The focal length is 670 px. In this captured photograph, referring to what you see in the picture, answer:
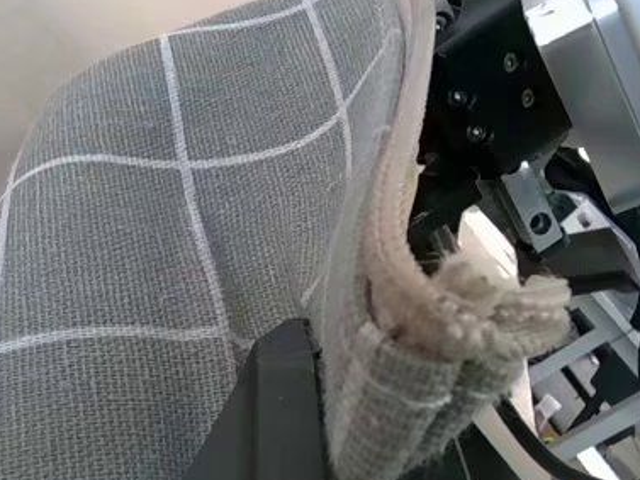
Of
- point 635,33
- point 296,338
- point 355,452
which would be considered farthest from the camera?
point 635,33

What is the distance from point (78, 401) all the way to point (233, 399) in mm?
29

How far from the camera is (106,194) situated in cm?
12.2

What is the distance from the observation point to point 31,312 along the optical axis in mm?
98

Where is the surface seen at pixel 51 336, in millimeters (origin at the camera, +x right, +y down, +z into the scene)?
(-39, 14, 94)

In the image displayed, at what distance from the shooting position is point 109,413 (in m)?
0.09

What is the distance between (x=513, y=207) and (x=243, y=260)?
11.2 cm

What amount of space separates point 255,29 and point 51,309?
8.7cm

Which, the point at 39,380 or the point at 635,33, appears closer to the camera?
the point at 39,380

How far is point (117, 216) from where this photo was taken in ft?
0.39

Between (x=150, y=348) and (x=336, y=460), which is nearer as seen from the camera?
(x=336, y=460)

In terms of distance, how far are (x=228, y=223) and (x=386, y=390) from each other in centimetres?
6.8

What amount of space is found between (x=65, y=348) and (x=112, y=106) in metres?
0.07

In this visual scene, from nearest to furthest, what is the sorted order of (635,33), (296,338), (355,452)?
(355,452) < (296,338) < (635,33)

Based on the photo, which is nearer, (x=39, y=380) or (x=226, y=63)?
(x=39, y=380)

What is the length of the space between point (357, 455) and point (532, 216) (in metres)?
0.16

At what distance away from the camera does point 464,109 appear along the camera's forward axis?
0.17m

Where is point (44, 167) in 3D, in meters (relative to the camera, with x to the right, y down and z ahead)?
(-0.055, -0.015, 0.131)

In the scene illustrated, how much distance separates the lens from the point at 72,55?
248 millimetres

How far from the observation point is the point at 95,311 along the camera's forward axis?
9.9cm

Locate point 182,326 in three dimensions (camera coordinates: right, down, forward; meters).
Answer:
(-0.021, 0.013, 0.102)

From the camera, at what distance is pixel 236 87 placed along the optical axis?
14.7 centimetres

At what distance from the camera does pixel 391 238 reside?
6.7cm
